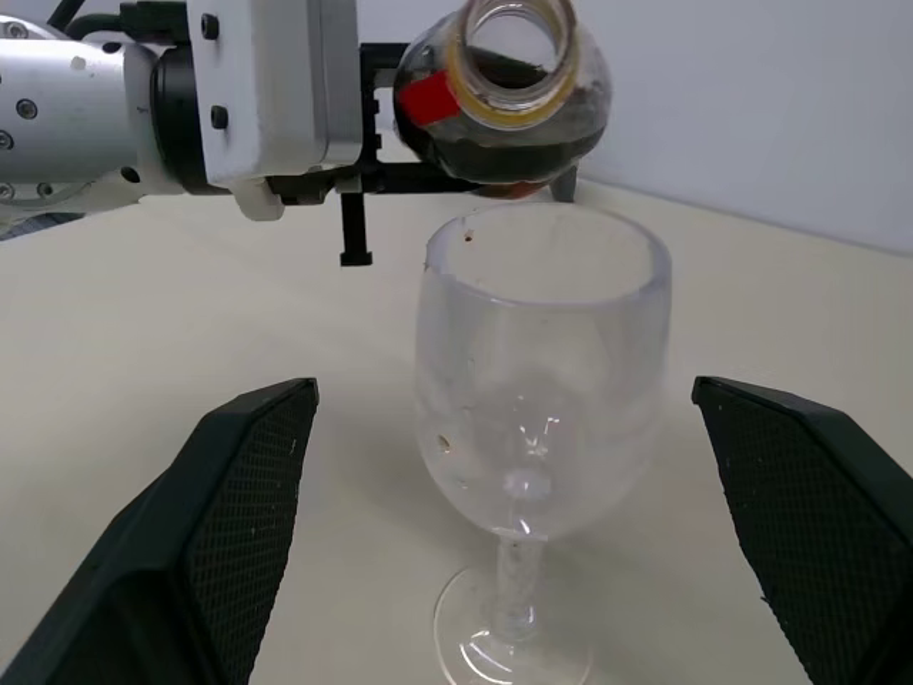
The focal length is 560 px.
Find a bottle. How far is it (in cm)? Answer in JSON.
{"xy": [502, 92], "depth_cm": 13.8}
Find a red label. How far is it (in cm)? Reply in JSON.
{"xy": [425, 100], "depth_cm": 15.2}
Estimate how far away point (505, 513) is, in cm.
15.7
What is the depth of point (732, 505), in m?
0.091
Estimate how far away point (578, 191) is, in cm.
62.0
